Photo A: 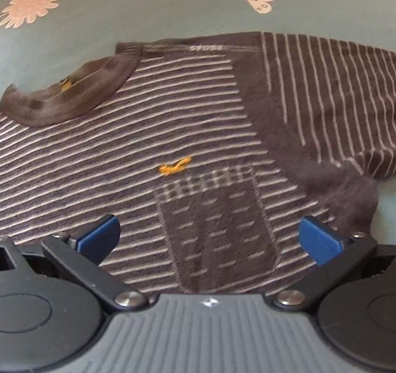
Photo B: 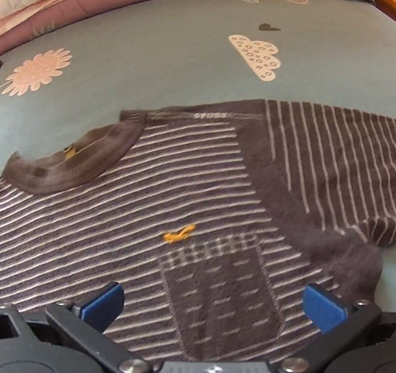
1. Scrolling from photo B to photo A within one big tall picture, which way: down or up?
down
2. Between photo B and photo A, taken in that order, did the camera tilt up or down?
down
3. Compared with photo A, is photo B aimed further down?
no
